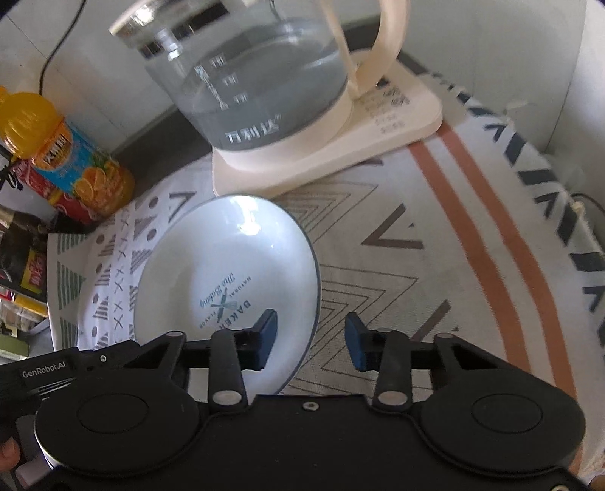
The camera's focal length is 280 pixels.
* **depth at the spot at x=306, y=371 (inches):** 7.2
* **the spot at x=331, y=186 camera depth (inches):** 9.2
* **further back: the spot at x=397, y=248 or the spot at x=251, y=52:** spot at x=397, y=248
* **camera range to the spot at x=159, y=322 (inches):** 8.7
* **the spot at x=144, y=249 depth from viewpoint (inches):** 11.4
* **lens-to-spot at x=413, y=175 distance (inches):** 8.5
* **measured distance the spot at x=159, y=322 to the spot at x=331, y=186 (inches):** 7.6
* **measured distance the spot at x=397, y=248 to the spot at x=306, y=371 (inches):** 4.3
